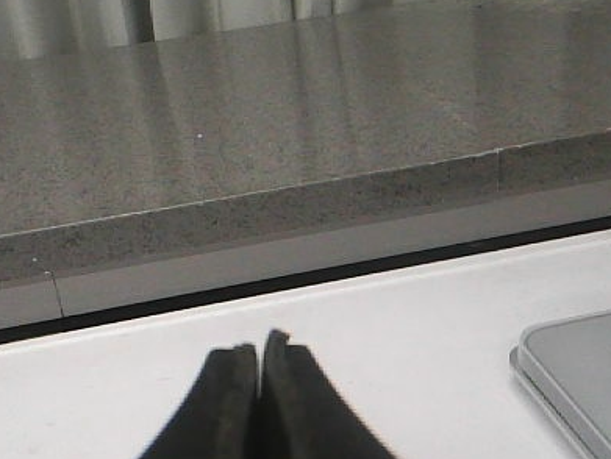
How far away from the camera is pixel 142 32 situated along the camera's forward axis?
1157mm

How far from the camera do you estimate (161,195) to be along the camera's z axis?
613 millimetres

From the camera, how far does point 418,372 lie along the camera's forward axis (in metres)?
0.543

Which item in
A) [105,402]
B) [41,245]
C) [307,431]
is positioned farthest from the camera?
[41,245]

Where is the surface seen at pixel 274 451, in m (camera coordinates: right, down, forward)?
(-0.004, 0.029, 0.099)

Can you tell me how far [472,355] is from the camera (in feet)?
1.818

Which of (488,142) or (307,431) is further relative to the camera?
(488,142)

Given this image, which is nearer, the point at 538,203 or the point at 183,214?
the point at 183,214

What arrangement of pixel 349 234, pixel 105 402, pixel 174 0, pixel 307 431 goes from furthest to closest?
pixel 174 0 > pixel 349 234 > pixel 105 402 > pixel 307 431

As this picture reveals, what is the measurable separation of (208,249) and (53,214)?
12.6cm

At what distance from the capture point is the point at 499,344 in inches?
22.24

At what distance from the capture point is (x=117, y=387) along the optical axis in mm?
550

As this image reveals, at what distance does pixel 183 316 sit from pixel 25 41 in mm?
660

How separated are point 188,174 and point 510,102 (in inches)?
12.37

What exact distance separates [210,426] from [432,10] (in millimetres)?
1119

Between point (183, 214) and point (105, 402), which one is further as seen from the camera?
point (183, 214)

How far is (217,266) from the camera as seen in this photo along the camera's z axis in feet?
2.074

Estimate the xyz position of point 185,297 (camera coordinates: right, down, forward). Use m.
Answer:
(-0.101, 0.057, 0.639)

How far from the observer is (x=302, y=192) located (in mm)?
612

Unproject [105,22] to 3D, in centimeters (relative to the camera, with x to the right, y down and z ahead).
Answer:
(-29.7, -30.7, 112.0)

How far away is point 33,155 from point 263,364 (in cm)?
67.3

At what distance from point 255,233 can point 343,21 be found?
2.037 ft

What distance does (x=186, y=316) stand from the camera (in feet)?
2.052
